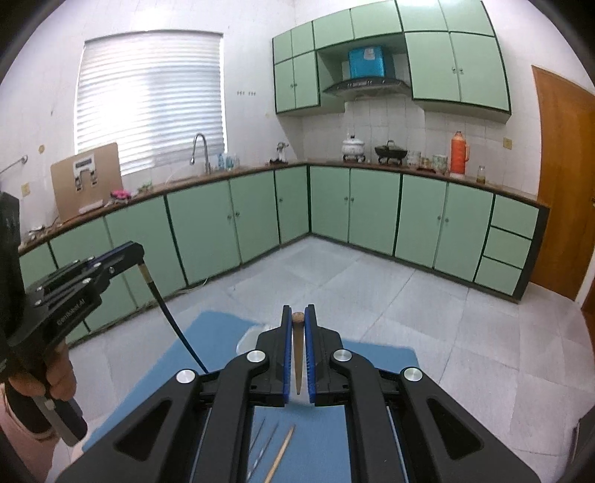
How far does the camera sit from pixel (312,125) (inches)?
99.7 in.
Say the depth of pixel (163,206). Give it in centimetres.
128.1 cm.
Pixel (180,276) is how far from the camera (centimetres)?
150.7 cm.
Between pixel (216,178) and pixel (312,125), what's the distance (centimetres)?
166.6 cm.
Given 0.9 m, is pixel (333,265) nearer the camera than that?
Nope.
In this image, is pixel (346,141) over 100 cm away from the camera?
Yep.
